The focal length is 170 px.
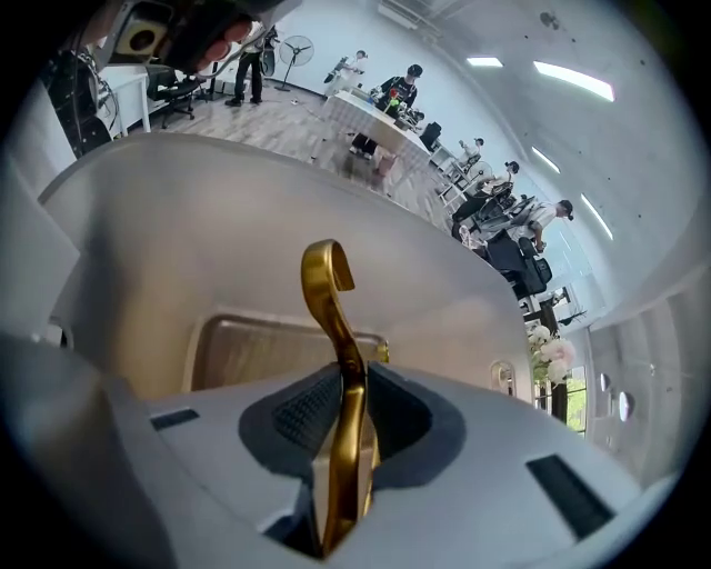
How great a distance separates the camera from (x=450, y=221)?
9.931ft

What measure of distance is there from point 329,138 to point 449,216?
8.974 ft

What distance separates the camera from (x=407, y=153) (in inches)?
60.68

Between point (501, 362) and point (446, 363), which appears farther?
point (446, 363)

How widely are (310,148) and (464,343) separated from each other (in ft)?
8.135

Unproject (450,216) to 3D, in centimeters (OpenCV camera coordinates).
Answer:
(204.3, -140.0, 318.3)

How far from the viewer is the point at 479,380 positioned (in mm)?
166

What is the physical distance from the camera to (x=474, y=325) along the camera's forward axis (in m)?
0.183

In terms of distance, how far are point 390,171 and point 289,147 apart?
1.691 m

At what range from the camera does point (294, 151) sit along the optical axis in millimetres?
1607

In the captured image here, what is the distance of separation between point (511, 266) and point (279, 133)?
3158 mm

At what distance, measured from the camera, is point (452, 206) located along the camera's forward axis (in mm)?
3347

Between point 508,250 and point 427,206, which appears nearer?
point 508,250

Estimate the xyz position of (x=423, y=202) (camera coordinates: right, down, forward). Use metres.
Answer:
(1.219, -1.397, 2.700)

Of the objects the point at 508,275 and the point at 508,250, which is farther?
the point at 508,275

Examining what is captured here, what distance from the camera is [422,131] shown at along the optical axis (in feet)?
11.601

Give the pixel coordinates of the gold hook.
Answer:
[324,279]

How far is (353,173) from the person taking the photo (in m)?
1.951
